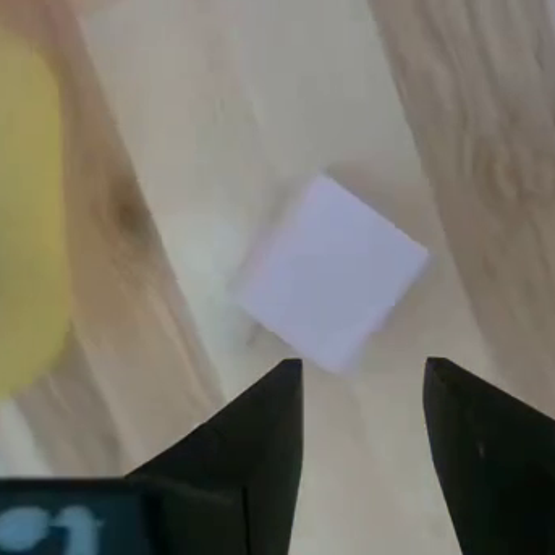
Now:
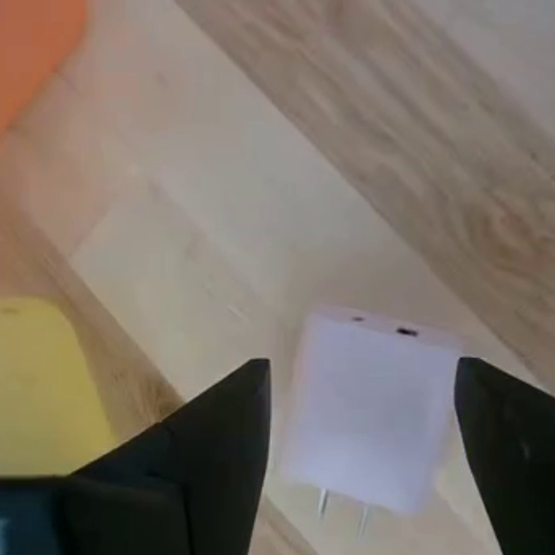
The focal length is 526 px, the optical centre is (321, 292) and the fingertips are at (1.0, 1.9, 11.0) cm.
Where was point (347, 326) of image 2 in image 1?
[340, 190]
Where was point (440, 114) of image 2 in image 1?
[496, 40]
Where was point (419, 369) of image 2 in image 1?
[389, 262]
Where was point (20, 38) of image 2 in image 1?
out of view
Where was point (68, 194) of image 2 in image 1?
out of view
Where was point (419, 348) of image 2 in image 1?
[397, 238]
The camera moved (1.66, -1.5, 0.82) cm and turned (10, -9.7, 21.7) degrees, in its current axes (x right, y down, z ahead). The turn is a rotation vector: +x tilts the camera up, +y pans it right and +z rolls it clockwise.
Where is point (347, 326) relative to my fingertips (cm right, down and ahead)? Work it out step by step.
Match in image 1: (340, 190)
Lens distortion: small
With the camera's turn undone = (340, 190) rotated by (-10, 9.7, -21.7) degrees = (405, 264)
Shift in y = 264 - 326 = -62 px
Pixels from centre = 264 - 292 = -28 px
Depth = (focal length · move down - pixels from centre · move ahead) / shift = (526 · (-1.5) - (-28) · 0.82) / (-62) = (-789 - (-22.96)) / (-62) = -766.04 / (-62) = 12.4 cm
Right of the camera = (x - centre x) · depth / focal length = (347 - 321) · 12.4 / 526 = 0.6 cm
Down from the camera = (y - centre y) · depth / focal length = (326 - 292) · 12.4 / 526 = 0.8 cm
Offset = (right, down, depth) - fingertips = (0.6, 0.8, 12.4) - (1.0, 1.9, 11.0) = (-0.4, -1.1, 1.4) cm
Between the fingers? no
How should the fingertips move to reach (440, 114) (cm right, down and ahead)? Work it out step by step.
Match in image 1: (496, 40)
Lens distortion: small
With the camera's turn undone = (496, 40) rotated by (-10, 9.7, -21.7) degrees = (492, 72)
Shift in x = 492 - 440 = 52 px
Pixels from centre = 492 - 321 = 171 px
Depth = (focal length · move right - pixels from centre · move ahead) / shift = (526 · 1.66 - 171 · 0.82) / 52 = (873.16 - 140.22) / 52 = 732.94 / 52 = 14.1 cm
Right of the camera = (x - centre x) · depth / focal length = (440 - 321) · 14.1 / 526 = 3.2 cm
Down from the camera = (y - centre y) · depth / focal length = (114 - 292) · 14.1 / 526 = -4.8 cm
Offset = (right, down, depth) - fingertips = (3.2, -4.8, 14.1) - (1.0, 1.9, 11.0) = (2.2, -6.7, 3.1) cm
Between the fingers? no
